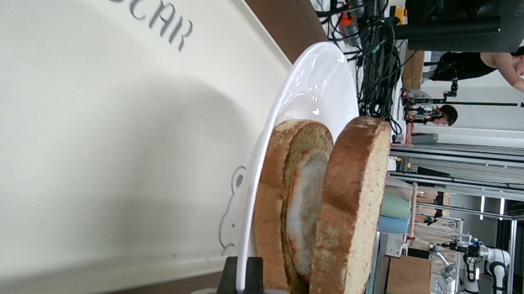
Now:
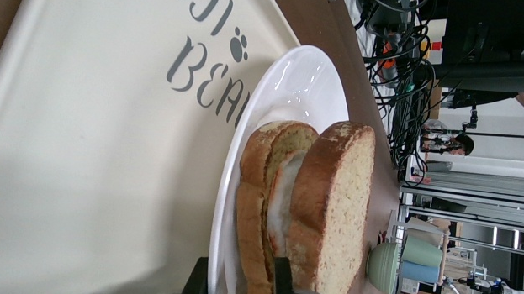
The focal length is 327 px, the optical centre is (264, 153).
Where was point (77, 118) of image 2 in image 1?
[28, 3]
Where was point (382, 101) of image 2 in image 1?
hidden
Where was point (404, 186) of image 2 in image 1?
hidden
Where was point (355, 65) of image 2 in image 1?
[306, 16]
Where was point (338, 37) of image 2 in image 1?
out of view
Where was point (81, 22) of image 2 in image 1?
out of view
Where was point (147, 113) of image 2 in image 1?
[86, 13]
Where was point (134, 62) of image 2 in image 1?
out of view
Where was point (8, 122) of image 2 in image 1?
out of view
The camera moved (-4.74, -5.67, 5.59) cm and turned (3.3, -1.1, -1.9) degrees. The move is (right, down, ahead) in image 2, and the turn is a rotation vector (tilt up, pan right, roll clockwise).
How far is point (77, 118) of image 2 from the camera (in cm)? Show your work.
Match in image 1: (28, 3)
Lens distortion: small
With the camera's turn undone = (28, 3) rotated by (-3.3, 1.1, 1.9) degrees = (48, 20)
Disparity in y = 20 − 118 = -98 px
Pixels from centre = 20 − 153 = -133 px
Depth = (focal length × move down − pixels from centre × move ahead) / disparity = (327 × (-5.67) − (-133) × 5.59) / (-98) = (-1854.09 − (-743.47)) / (-98) = -1110.62 / (-98) = 11.3 cm
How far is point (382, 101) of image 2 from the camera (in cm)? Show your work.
Match in image 1: hidden, so can't triangulate
Depth by eye ≈ 67.8 cm
